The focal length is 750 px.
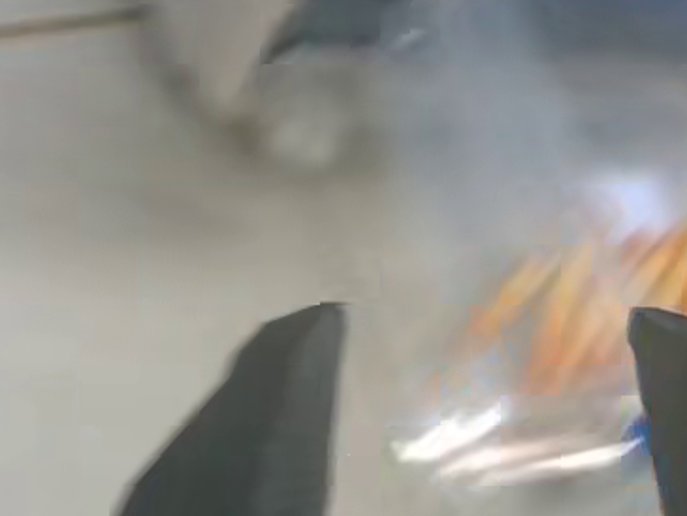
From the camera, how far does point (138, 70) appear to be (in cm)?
21.8

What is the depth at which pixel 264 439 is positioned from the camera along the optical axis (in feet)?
0.226

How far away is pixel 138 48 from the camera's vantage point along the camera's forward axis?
0.222 m

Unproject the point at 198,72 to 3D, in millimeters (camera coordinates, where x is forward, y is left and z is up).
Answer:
(214, 39, 51)

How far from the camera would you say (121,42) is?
221 millimetres

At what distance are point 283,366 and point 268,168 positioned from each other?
143mm

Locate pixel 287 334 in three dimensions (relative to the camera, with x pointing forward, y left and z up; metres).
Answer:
(0.085, 0.006, -0.009)

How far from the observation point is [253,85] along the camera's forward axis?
0.711 feet

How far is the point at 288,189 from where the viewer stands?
0.216m

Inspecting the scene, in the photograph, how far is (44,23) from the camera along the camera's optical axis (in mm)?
217

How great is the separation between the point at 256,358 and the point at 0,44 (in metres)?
0.167

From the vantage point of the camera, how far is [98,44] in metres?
0.218

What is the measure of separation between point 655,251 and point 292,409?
21.5 cm

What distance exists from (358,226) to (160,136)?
2.34 inches

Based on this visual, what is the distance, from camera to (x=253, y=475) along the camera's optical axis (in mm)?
66

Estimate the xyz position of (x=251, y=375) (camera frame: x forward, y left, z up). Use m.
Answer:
(0.078, 0.009, -0.012)
